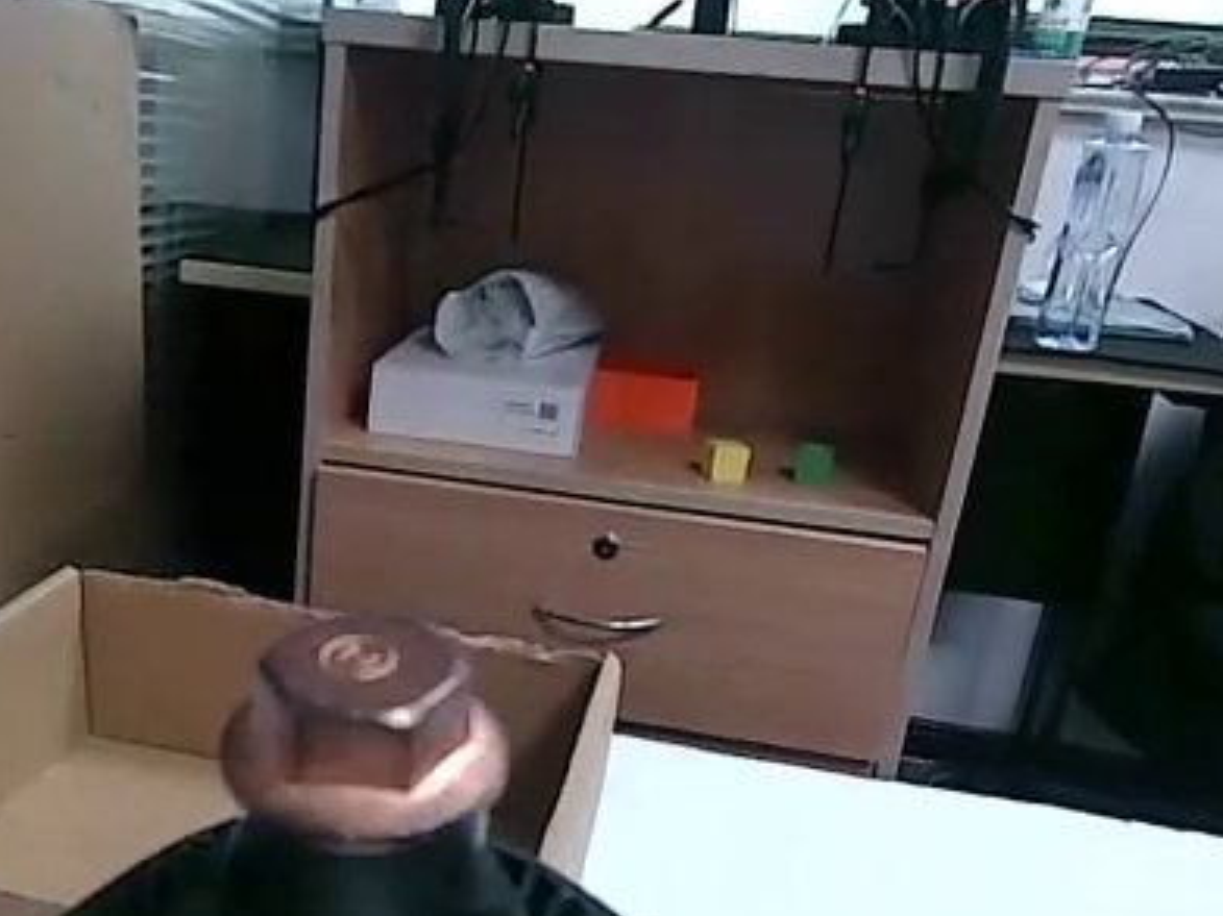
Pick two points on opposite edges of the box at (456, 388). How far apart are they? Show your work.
Real span ≈ 19.1 cm
Edges: (373, 381), (582, 400)
Span in the image = sqrt((582 - 373)^2 + (400 - 381)^2) = 210 px
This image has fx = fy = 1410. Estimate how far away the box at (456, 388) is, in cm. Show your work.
Depth = focal length * real span / span in the image = 1410 * 19.1 / 210 = 128.2 cm
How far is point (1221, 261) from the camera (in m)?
1.880
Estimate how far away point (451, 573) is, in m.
1.252
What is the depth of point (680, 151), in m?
1.375
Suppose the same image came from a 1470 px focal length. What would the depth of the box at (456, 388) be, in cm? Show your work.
Depth = focal length * real span / span in the image = 1470 * 19.1 / 210 = 133.7 cm
